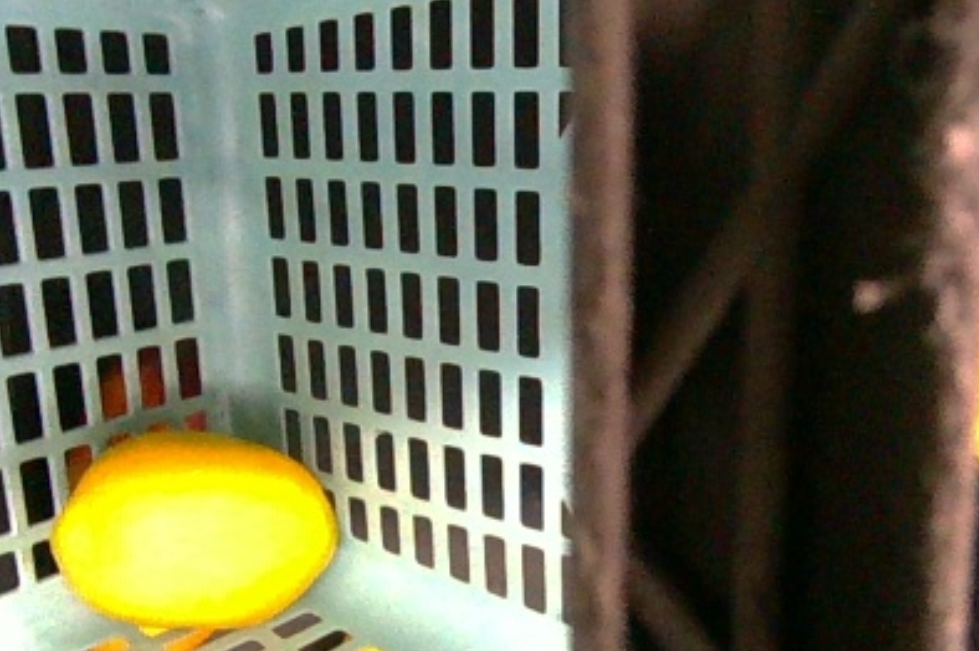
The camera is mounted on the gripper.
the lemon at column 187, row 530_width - 2.3 inches
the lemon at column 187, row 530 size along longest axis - 3.3 inches
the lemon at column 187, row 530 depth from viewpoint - 11.7 inches
